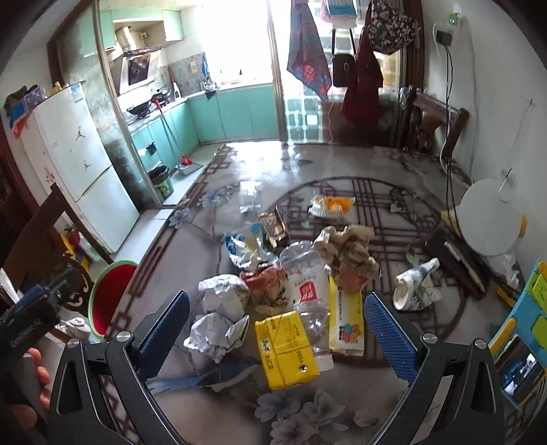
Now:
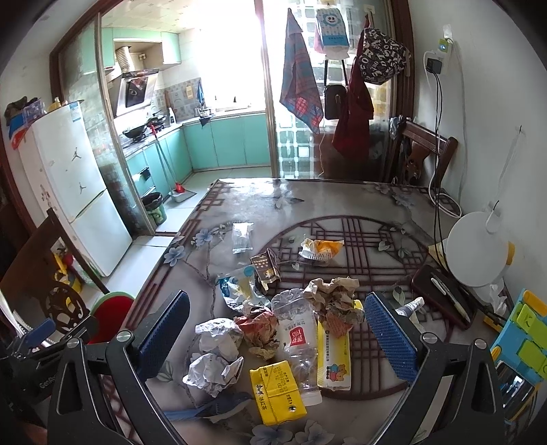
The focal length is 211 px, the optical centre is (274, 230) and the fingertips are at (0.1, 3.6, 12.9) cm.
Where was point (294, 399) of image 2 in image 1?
[306, 357]
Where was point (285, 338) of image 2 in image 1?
[294, 294]
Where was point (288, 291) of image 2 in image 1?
[297, 244]
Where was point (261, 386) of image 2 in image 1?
[268, 342]
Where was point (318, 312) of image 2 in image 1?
[330, 265]
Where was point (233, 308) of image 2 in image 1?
[239, 266]
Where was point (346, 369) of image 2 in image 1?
[360, 330]
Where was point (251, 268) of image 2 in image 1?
[259, 225]
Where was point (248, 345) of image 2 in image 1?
[255, 304]
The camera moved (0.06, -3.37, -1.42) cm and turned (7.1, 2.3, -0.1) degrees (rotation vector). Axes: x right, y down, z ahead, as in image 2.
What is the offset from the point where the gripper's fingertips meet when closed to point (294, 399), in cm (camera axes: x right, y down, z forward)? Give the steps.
Match in image 1: (306, 357)
Lens distortion: too large to triangulate
Estimated depth: about 13.2 cm
Right of the camera: about 1.7 cm
Down from the camera: about 13.9 cm
From the fingertips = (right, down, depth) - fingertips = (1.7, 13.9, 13.2) - (0.1, 3.6, 12.9) = (1.6, 10.3, 0.3) cm
Between the fingers? no
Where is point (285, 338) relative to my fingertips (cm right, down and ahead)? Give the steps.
Match in image 1: (294, 294)
Lens distortion: too large to triangulate
Estimated depth: about 25.9 cm
Right of the camera: about 1.5 cm
Down from the camera: about 14.5 cm
From the fingertips = (right, down, depth) - fingertips = (1.5, 14.5, 25.9) - (0.1, 3.6, 12.9) = (1.4, 10.9, 13.0) cm
Between the fingers? no
